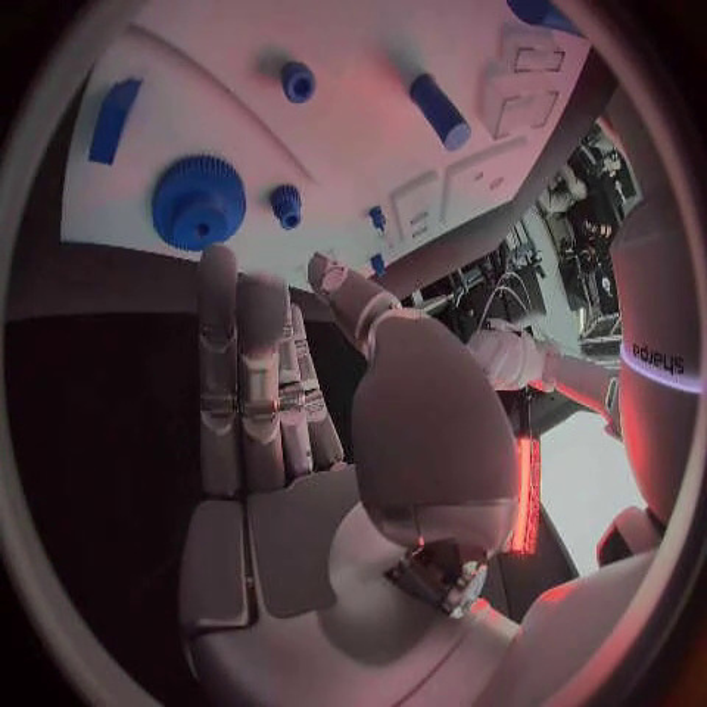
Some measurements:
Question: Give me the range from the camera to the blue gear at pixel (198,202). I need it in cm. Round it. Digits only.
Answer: 8

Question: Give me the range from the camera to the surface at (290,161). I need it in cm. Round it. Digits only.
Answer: 10

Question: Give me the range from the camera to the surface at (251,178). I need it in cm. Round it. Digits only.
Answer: 10

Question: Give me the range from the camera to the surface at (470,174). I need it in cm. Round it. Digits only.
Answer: 17

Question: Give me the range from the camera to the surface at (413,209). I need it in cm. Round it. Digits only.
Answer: 21

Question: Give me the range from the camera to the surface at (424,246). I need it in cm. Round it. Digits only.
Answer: 35

